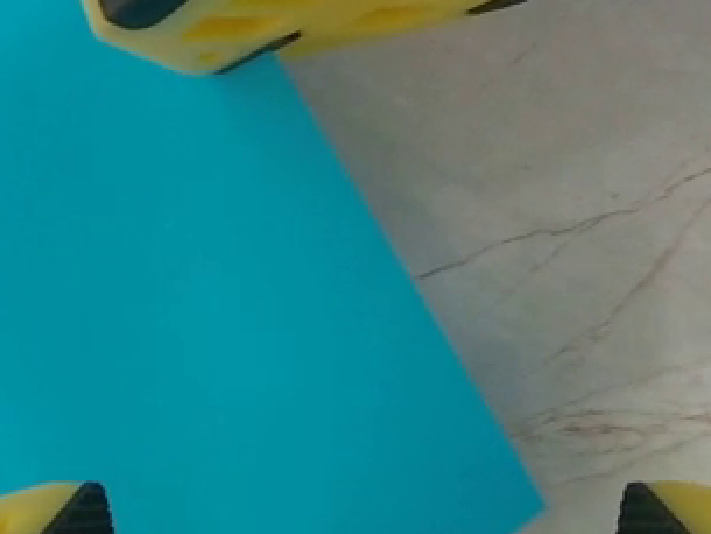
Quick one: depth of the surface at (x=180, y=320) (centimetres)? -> 15.0 centimetres
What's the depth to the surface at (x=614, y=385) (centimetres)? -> 13.6 centimetres
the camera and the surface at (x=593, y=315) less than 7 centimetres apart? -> no
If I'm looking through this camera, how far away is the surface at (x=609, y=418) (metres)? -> 0.136 metres
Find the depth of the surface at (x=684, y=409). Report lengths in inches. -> 5.3 inches
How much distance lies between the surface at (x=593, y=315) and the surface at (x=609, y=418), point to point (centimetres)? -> 1.5 centimetres
